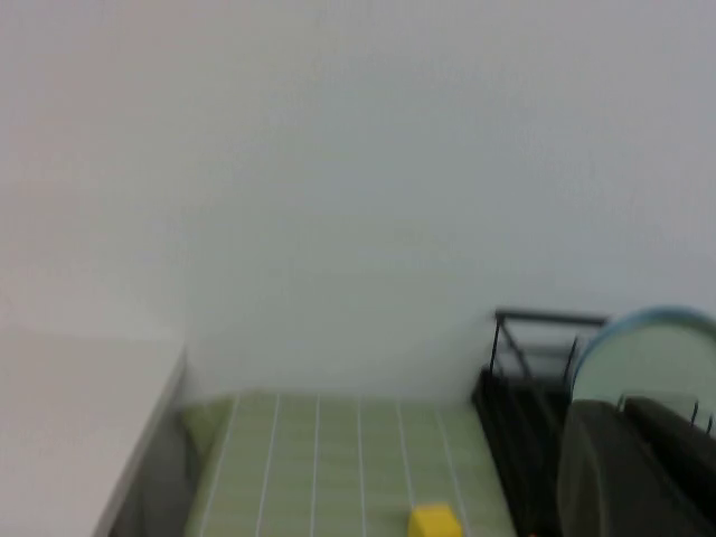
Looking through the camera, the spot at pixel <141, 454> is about 707 mm away.
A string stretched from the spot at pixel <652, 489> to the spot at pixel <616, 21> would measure 771 mm.
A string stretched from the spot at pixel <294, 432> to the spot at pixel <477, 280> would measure 297 mm.
